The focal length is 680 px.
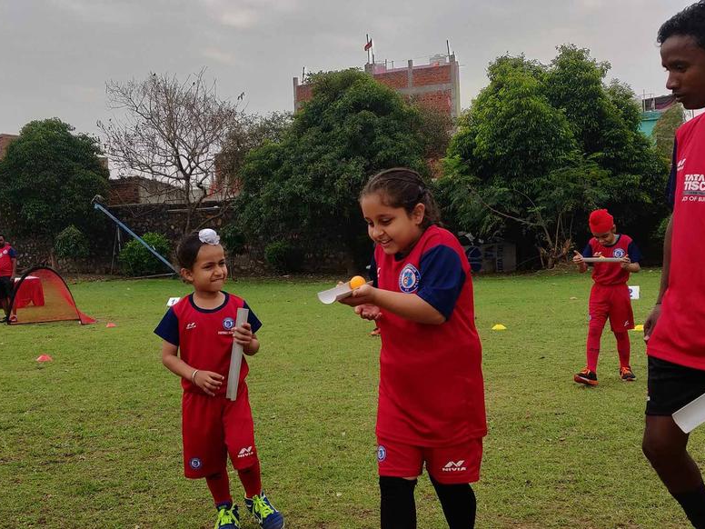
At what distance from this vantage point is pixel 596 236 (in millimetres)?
7224

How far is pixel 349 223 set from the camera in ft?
85.8

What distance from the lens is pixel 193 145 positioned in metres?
30.2

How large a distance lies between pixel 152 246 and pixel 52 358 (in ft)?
68.1

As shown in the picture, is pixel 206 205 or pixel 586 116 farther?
pixel 206 205

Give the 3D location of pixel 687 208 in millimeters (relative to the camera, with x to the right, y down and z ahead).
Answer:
(1396, -233, 2781)

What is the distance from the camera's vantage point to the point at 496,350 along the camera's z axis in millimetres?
9003

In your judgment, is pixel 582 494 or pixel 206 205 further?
pixel 206 205

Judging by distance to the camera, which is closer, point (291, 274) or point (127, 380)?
point (127, 380)

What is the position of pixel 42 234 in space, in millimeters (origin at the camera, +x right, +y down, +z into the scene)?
(-14838, -1415, 33454)

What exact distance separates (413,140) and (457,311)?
22.9 metres

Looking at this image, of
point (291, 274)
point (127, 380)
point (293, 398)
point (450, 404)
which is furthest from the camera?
point (291, 274)

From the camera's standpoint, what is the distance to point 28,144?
31.4m

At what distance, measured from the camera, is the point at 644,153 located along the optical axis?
25118mm

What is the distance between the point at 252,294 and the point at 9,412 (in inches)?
564

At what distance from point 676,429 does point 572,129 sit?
23.2m

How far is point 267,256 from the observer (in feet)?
97.7

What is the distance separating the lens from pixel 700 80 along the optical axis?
264 centimetres

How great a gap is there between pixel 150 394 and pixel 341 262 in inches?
894

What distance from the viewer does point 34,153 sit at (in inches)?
1238

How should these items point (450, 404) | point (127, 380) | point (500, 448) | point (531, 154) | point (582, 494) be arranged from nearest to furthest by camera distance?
1. point (450, 404)
2. point (582, 494)
3. point (500, 448)
4. point (127, 380)
5. point (531, 154)

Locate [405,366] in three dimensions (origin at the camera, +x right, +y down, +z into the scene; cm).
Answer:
(23, 43, 289)

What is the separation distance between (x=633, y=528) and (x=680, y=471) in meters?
0.84
